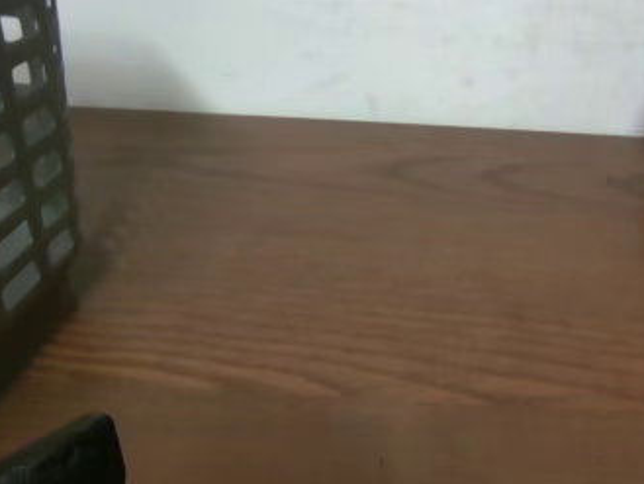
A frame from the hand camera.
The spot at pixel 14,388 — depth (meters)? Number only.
0.345
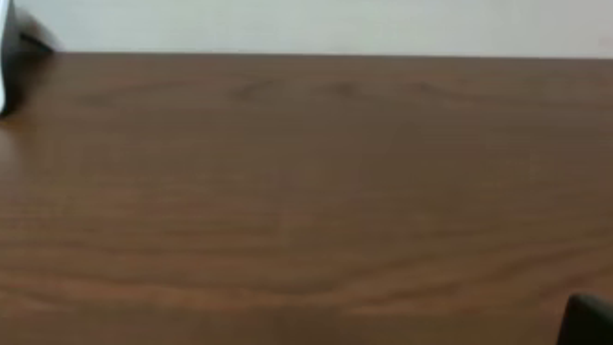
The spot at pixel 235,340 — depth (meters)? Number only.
0.299
